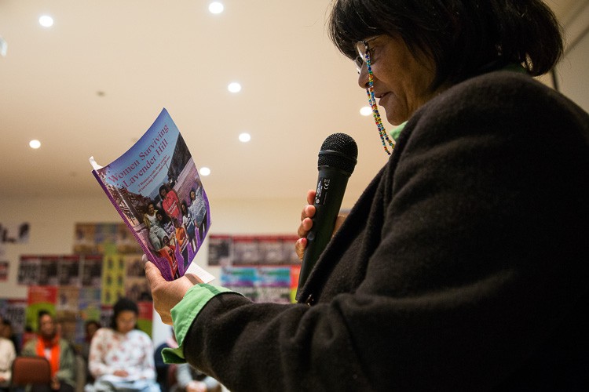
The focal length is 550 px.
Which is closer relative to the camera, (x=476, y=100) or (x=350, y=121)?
(x=476, y=100)

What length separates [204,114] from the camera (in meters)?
5.45

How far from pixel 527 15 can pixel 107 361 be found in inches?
222

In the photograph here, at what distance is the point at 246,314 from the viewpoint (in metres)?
0.65

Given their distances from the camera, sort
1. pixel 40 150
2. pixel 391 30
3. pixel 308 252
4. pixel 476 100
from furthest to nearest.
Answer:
pixel 40 150 > pixel 308 252 > pixel 391 30 > pixel 476 100

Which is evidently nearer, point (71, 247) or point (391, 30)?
point (391, 30)

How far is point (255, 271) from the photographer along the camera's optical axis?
813 cm

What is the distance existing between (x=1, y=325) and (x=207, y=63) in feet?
17.4

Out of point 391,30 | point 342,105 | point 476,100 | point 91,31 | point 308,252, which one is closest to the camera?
point 476,100

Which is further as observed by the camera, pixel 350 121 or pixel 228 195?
pixel 228 195

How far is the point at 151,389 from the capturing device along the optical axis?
18.5 ft

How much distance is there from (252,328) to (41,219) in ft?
28.9

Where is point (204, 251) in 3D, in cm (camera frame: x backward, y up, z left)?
(-814, -82, 133)

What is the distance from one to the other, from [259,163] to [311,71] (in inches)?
94.7

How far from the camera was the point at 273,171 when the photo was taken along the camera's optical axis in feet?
23.4

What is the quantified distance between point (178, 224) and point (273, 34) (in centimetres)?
334

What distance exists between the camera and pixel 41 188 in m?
8.17

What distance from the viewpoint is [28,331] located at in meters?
8.12

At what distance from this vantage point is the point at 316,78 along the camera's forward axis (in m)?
4.67

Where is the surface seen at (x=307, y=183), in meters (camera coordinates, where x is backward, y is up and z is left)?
(-7.65, 0.17, -0.18)

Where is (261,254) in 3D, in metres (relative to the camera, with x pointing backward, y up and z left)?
(-8.16, -0.87, 0.48)

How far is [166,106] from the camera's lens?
5.36m

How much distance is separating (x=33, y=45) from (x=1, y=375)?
4214 millimetres
